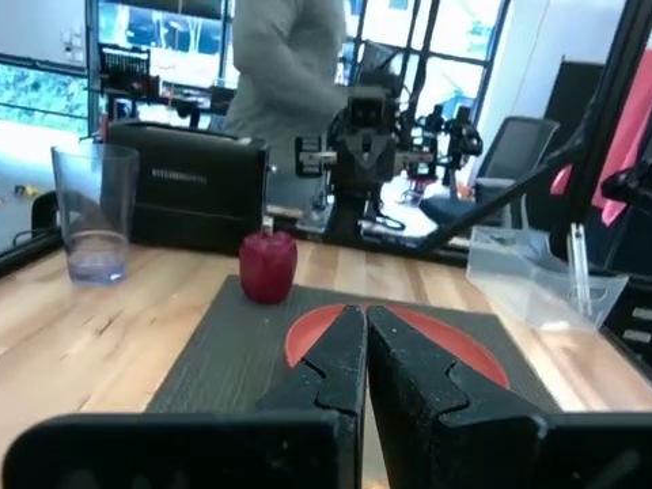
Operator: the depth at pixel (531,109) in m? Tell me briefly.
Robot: From the lens, pixel (531,109) is about 3.9 m away.
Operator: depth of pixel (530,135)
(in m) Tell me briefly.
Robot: The range from the camera to pixel (530,135) is 2.6 m.
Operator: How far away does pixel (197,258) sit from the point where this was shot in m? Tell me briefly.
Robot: The image puts pixel (197,258) at a depth of 0.6 m.
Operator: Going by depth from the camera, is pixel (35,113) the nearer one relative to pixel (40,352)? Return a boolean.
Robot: False
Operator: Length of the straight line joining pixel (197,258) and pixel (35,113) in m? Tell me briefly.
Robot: The estimated distance from pixel (35,113) to pixel (197,258) is 5.0 m.
